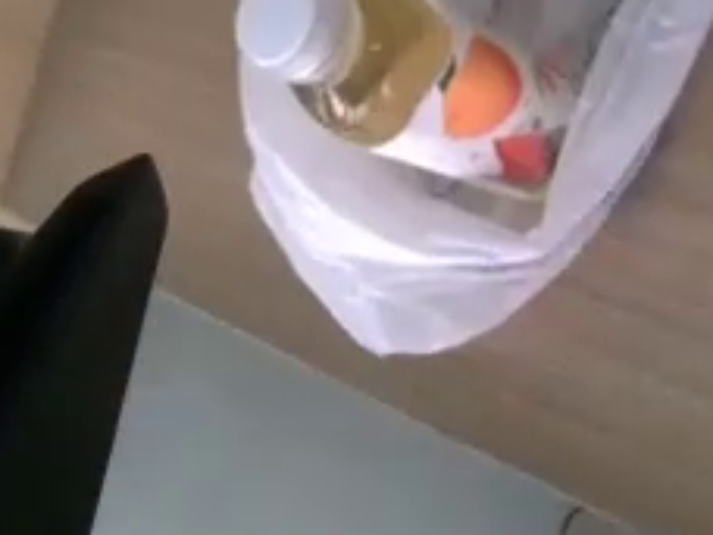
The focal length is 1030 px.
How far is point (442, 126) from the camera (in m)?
0.393
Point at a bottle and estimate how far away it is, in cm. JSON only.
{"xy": [408, 82], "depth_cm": 37.0}
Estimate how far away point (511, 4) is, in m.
0.503
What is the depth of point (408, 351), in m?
0.504
